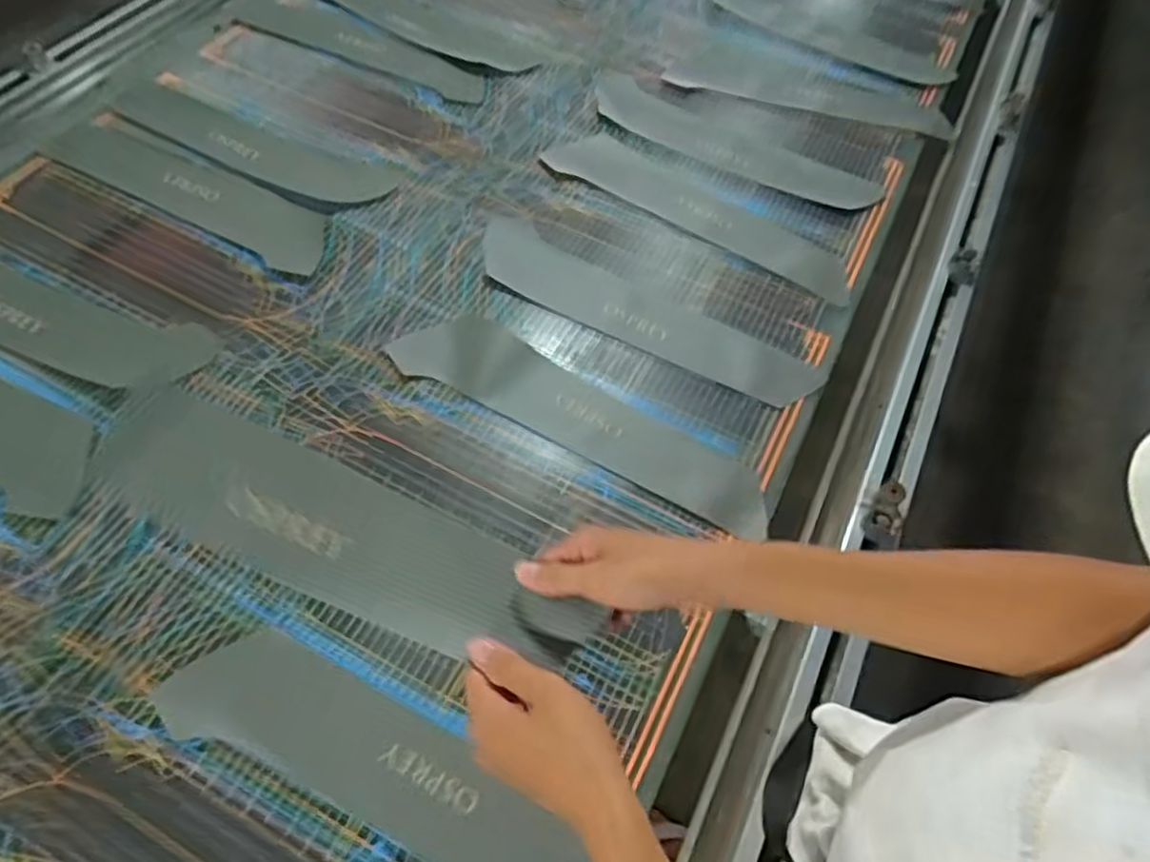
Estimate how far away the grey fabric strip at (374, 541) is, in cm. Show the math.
Endpoints: (118, 417), (581, 636)
Physical size ≈ 36.0 cm
Apparent size = √((581 − 118)² + (636 − 417)²) = 512 px
Focal length ≈ 700 px
Distance from the camera = focal length × physical size / apparent size = 700 × 36.0 / 512 = 49.2 cm
